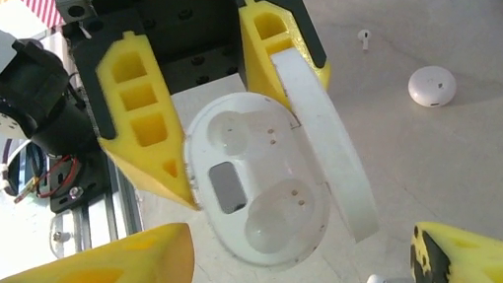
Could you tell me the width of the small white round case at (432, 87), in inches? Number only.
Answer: 1.9
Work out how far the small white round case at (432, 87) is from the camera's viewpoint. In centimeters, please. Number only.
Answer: 40.6
